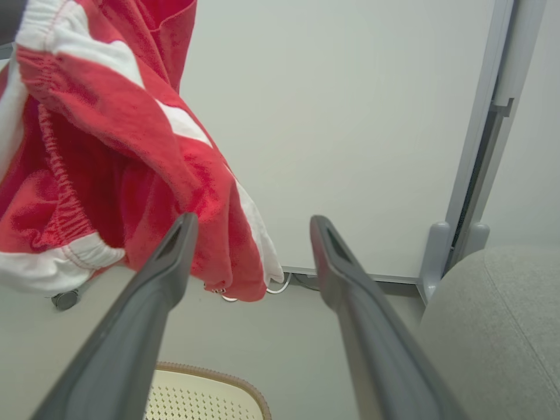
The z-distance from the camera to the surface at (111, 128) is 9.2 centimetres.
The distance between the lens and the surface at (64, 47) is 8.6 centimetres.
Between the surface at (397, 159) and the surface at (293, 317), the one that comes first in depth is the surface at (397, 159).
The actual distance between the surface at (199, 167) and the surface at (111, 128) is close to 3.5 centimetres.
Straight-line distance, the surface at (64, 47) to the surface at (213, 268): 9.9 centimetres.
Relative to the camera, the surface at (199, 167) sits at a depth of 11.6 centimetres.
